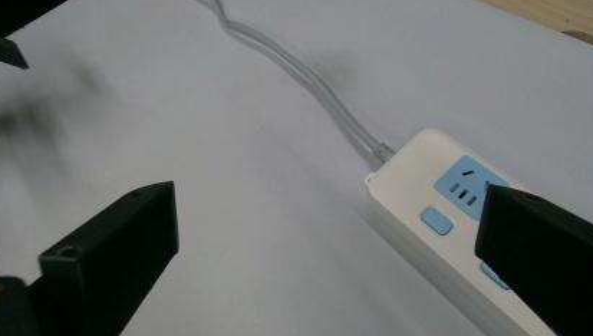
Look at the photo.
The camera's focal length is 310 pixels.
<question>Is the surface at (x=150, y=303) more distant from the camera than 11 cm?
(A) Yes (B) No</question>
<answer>(A)</answer>
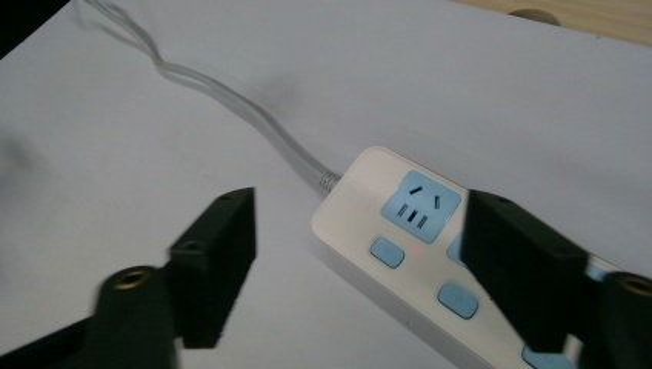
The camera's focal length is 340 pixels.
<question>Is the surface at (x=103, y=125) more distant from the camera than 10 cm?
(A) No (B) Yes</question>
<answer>(B)</answer>
